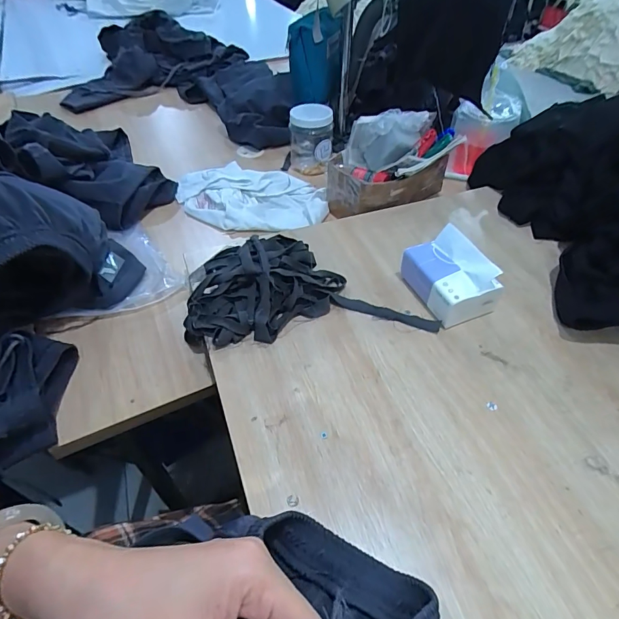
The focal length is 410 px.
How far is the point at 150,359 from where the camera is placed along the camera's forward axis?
0.577m

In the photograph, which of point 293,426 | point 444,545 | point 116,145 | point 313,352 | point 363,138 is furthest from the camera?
point 116,145

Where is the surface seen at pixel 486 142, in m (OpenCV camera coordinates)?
(0.370, -0.348, 0.845)

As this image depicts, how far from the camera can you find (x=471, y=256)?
1.803 ft

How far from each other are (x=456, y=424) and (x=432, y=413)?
2.8 cm

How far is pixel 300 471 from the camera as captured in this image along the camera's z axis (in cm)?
42.5

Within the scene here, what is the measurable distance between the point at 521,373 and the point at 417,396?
140 mm

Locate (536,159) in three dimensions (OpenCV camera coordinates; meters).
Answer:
(0.404, -0.267, 0.721)

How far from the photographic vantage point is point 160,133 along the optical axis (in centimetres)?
105.7

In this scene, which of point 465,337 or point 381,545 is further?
point 465,337

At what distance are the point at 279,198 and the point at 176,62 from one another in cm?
77.2

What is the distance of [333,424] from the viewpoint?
1.530 feet

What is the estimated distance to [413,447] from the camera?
44.9 cm

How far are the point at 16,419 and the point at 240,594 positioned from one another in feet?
1.284

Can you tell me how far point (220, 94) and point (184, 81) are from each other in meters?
0.186

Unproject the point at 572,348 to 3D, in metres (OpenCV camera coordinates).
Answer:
(0.351, 0.052, 0.540)

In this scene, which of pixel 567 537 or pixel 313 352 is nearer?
pixel 567 537

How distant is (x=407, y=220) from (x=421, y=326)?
25.2 centimetres

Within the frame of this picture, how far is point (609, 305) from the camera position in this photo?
54.0 cm

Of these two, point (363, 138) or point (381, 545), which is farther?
point (363, 138)

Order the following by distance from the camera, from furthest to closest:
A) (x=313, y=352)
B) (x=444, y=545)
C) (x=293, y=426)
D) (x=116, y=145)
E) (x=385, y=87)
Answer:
1. (x=116, y=145)
2. (x=385, y=87)
3. (x=313, y=352)
4. (x=293, y=426)
5. (x=444, y=545)

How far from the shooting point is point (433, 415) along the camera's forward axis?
0.474 metres

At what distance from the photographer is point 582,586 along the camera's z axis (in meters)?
0.364
